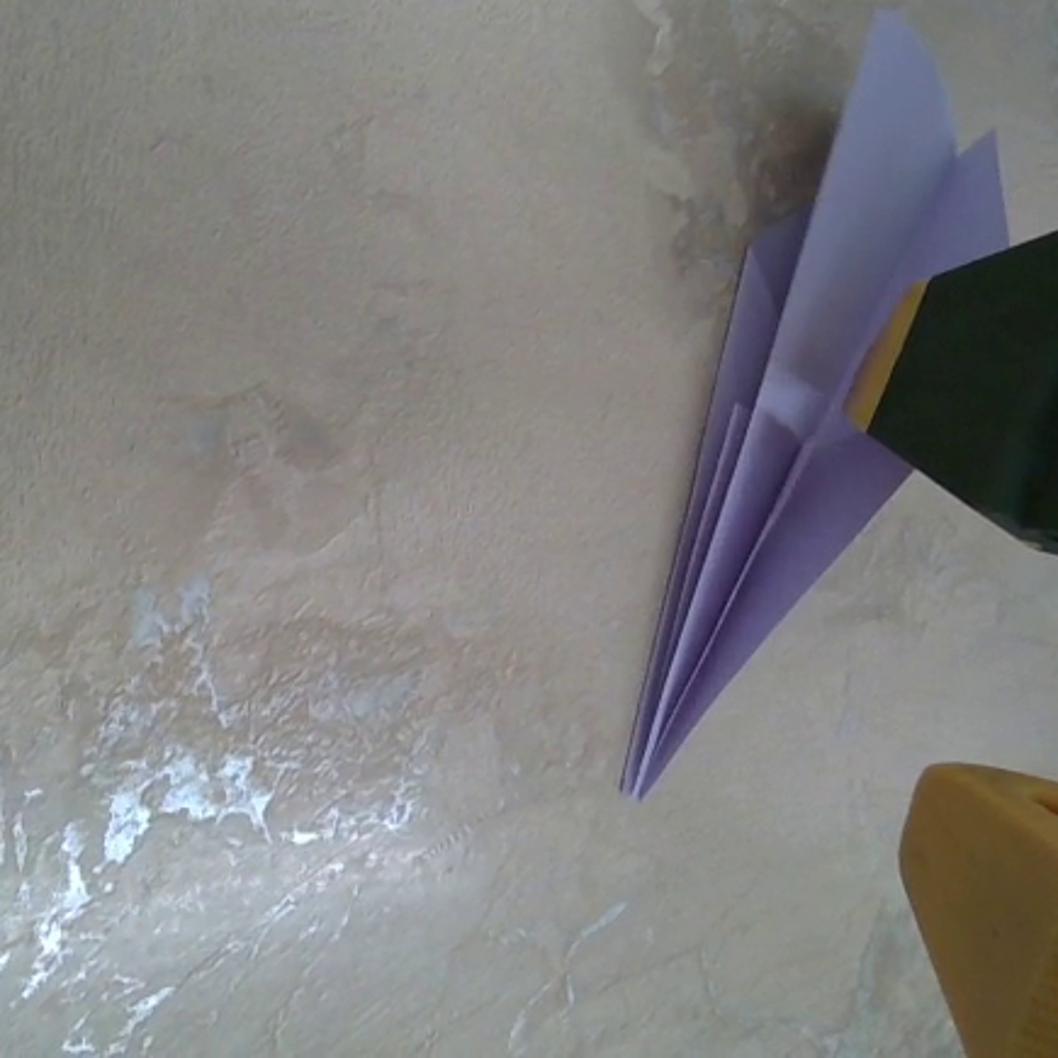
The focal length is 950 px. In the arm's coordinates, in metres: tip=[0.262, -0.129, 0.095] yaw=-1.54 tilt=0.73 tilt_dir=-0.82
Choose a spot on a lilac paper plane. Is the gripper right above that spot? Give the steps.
Lilac paper plane: pixel (791, 485)
Where the gripper would land: (156, 667)
Error right in the image ≈ 0.165 m
Error up in the image ≈ 0.031 m
Image right, in the arm's axes = (cos(yaw), sin(yaw)) = (cos(-1.54), sin(-1.54)) = (0.031, -1.000)
Image up, in the arm's axes = (-sin(yaw), cos(yaw)) = (1.000, 0.031)
Move = error right × image right + error up × image up = 0.165 × (0.031, -1.000) + 0.031 × (1.000, 0.031) = (0.036, -0.164) m
Goal = tip + move = (0.262, -0.129) + (0.036, -0.164) = (0.298, -0.293) m
Distance to move = √(0.036² + (-0.164)²) = 0.168 m
Lined up (within 0.02 m)? 0.168 ≥ 0.02, so no
